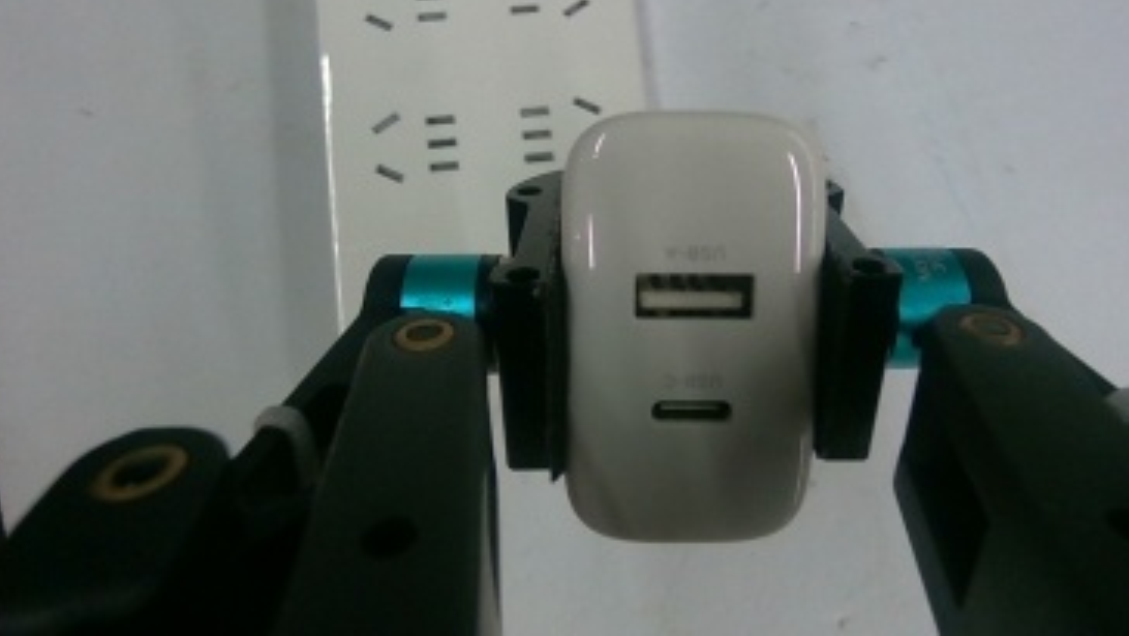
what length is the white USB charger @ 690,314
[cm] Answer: My estimate is 6.0 cm.
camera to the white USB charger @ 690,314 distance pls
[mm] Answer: 92 mm from the camera.
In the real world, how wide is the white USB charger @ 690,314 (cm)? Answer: 3.3 cm or so.
